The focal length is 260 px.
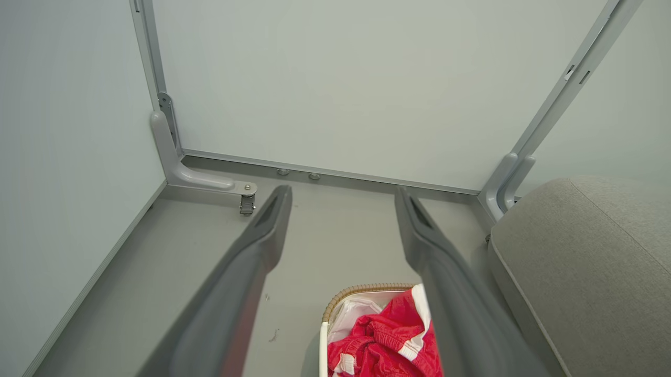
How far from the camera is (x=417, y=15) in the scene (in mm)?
541

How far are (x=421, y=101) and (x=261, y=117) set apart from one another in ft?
1.41

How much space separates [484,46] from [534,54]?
13.5 cm

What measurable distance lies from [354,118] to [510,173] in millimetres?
551

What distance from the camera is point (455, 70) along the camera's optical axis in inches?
24.28

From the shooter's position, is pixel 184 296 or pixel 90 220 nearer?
pixel 90 220

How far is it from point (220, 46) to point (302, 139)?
293 millimetres

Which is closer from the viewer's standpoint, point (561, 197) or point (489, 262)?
point (561, 197)

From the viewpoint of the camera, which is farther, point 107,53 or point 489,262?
point 489,262

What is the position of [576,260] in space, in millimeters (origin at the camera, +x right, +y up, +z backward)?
(425, -112, -429)

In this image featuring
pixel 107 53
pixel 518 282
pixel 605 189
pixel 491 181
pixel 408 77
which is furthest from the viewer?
pixel 491 181

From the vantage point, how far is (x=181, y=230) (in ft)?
2.08

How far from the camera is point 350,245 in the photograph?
2.288 ft

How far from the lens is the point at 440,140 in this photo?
0.74 m

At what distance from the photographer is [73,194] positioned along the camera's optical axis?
356 mm

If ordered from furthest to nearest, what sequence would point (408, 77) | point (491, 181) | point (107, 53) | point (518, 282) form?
1. point (491, 181)
2. point (408, 77)
3. point (518, 282)
4. point (107, 53)

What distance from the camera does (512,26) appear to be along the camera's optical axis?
55.3cm

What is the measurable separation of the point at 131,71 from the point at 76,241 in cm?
31.5

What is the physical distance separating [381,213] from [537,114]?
52.2 centimetres

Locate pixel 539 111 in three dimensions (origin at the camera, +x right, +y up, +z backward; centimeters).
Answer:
(56.2, 24.1, -68.5)

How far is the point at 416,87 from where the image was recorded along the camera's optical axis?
0.64 m

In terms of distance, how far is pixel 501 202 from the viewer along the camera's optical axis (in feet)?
2.77

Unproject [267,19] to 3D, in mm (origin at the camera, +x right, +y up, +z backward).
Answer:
(-154, 391, -540)
